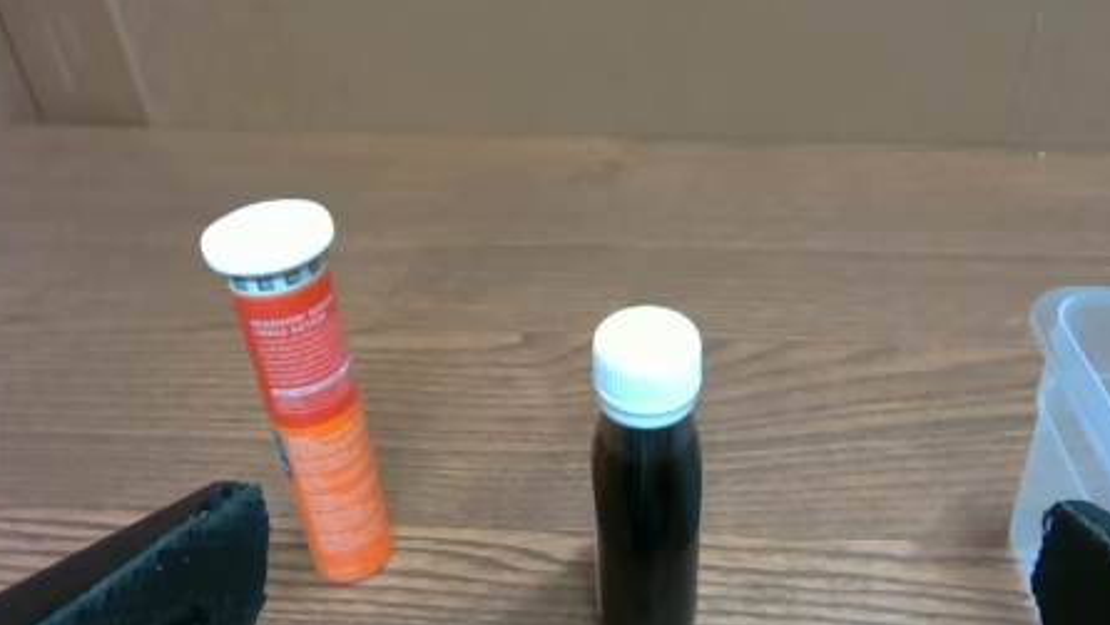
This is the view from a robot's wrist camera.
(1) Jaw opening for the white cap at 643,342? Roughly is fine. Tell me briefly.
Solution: It's about 3 centimeters across.
